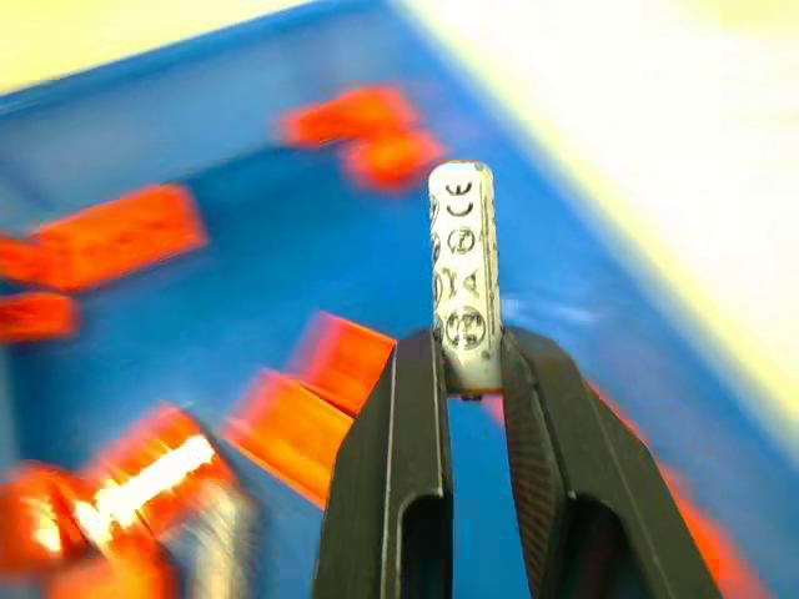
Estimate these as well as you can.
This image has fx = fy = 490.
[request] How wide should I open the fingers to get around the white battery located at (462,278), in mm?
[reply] That'd be about 13 mm.
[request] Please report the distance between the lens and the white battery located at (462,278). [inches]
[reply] About 3.9 in.
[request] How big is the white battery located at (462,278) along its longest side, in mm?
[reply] 49 mm or so.
